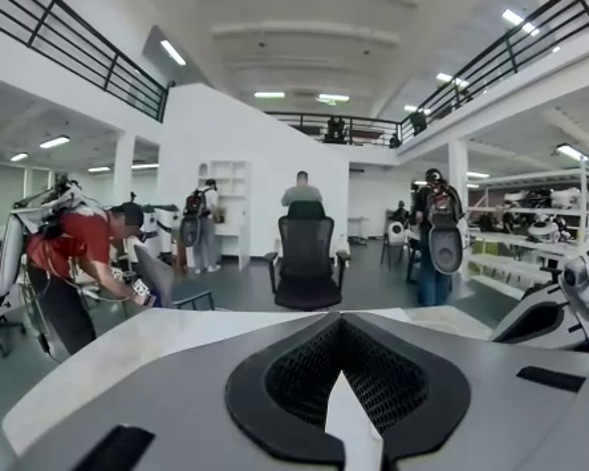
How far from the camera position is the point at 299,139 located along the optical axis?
3505 mm

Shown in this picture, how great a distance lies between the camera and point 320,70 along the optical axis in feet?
17.95

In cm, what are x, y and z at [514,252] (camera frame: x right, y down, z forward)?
(418.1, 47.4, 250.1)

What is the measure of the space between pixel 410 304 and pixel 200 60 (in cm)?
726.0

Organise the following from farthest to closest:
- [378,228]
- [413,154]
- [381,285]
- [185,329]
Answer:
[378,228], [413,154], [381,285], [185,329]

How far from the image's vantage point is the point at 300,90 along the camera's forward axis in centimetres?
659.7

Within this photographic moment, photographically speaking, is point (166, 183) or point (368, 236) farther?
point (368, 236)

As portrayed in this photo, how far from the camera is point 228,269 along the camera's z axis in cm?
336.0

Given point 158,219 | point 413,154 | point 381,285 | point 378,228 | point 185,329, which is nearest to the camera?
point 185,329

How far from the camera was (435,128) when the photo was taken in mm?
2812

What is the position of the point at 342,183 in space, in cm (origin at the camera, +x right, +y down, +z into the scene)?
(89.2, -97.0, 358.4)

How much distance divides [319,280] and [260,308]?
83.4 centimetres

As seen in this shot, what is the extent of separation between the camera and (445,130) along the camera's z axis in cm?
265.5

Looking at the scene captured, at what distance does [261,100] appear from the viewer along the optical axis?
7.28m

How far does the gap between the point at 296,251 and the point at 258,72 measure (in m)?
7.18

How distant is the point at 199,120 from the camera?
3532 millimetres

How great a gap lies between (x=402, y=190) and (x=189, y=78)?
8.01 metres

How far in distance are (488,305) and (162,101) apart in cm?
673.2

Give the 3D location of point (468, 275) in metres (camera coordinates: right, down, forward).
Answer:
(2.840, 0.749, 2.558)

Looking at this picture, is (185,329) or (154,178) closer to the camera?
(185,329)

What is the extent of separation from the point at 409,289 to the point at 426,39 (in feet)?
17.58

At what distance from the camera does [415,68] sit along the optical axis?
3.41 metres

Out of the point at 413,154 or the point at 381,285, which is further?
the point at 413,154
